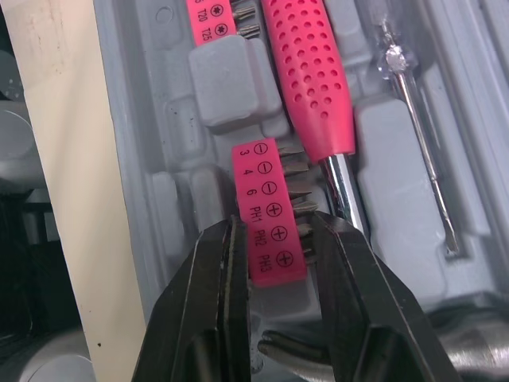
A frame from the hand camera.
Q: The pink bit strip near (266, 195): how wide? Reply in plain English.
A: I'd estimate 1.6 cm.
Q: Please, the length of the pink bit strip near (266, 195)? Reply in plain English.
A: It's about 4.5 cm long.
